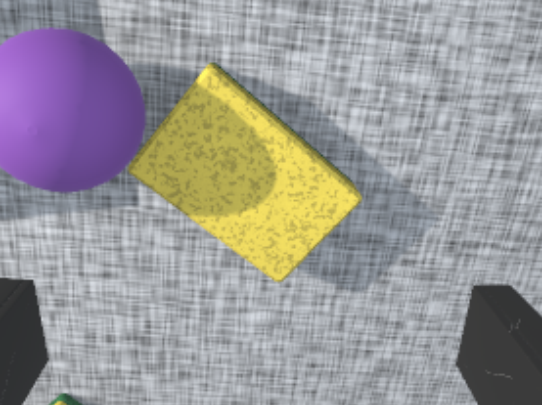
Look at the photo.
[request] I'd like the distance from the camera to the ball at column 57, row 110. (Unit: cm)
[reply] Roughly 18 cm.
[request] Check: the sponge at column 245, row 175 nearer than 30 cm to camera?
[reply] yes
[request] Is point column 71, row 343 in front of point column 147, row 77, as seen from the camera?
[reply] no
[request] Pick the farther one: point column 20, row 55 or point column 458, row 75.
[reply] I'd go with point column 458, row 75.
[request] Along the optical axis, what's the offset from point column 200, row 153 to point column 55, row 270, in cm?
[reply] 5 cm, approximately.
